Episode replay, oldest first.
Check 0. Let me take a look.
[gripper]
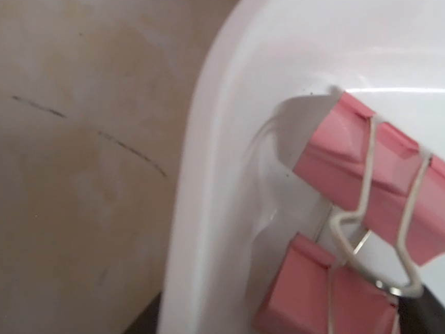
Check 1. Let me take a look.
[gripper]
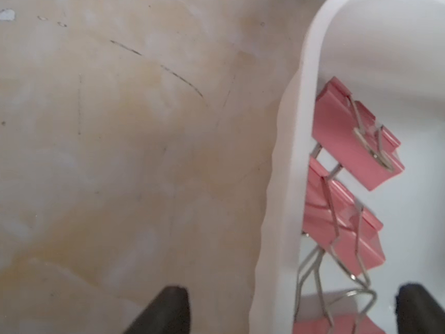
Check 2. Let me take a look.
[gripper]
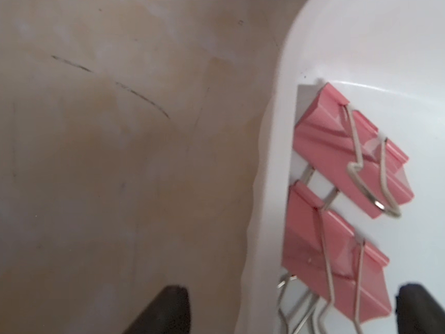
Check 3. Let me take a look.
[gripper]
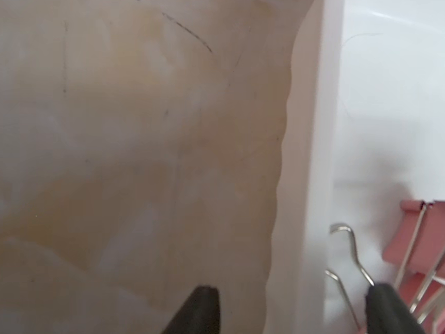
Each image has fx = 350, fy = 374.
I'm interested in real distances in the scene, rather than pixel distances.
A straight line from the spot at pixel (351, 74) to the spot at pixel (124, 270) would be eleven centimetres long.
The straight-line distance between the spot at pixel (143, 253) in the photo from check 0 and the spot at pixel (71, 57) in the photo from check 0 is six centimetres.
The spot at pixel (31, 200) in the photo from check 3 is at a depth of thirteen centimetres.
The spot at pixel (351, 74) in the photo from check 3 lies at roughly fourteen centimetres from the camera.
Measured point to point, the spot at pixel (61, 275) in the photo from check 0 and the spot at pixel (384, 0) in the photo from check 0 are twelve centimetres apart.
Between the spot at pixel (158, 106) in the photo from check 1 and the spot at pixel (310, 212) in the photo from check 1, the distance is eight centimetres.
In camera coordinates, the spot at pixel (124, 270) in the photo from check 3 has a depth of thirteen centimetres.
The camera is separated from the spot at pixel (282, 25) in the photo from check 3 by fourteen centimetres.
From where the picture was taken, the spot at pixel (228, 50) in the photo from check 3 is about fourteen centimetres away.
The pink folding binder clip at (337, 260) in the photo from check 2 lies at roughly thirteen centimetres from the camera.
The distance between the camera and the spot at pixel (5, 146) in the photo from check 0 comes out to eleven centimetres.
